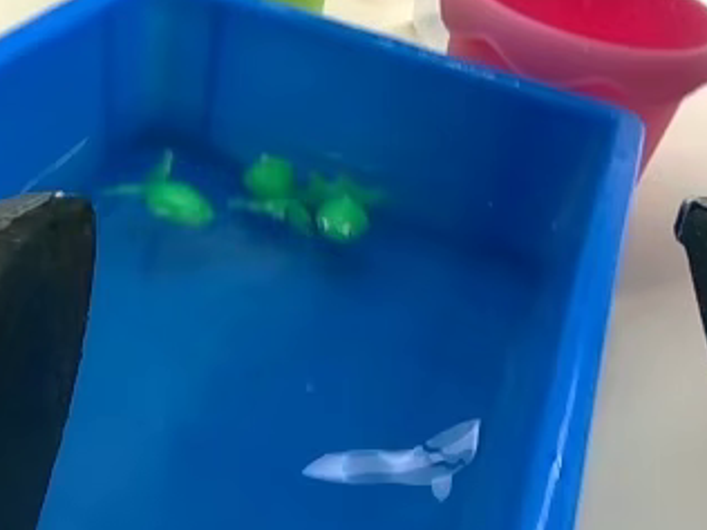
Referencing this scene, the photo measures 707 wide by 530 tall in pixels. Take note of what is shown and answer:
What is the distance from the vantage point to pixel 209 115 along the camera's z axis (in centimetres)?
32.9

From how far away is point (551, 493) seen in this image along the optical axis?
15.7cm

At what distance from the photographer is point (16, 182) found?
275 millimetres

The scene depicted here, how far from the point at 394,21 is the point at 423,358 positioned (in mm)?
285

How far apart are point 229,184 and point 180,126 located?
3.0 cm

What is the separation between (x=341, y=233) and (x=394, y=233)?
0.021 metres

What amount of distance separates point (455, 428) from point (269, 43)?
0.150 meters

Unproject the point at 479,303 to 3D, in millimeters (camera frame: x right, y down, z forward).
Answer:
(42, 13, 298)

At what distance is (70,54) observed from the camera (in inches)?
11.02

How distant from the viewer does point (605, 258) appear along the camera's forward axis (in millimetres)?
219

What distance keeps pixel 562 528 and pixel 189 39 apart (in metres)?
0.230

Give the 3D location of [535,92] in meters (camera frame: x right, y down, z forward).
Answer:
(0.060, -0.057, 0.290)

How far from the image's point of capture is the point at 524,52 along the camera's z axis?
1.007 ft

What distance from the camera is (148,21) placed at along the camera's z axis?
0.314m

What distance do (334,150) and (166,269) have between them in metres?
0.075

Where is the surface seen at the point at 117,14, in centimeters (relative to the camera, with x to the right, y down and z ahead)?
(-8.1, -8.5, 29.8)

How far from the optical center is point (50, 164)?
290 millimetres

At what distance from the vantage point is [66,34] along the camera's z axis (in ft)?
0.896
